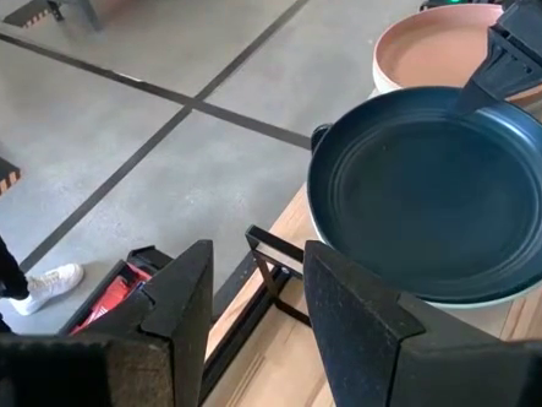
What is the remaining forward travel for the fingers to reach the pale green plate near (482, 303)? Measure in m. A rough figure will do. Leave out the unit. 0.13
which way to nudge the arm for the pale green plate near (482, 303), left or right right
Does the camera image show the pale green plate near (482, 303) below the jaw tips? yes
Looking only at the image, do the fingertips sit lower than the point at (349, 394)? no
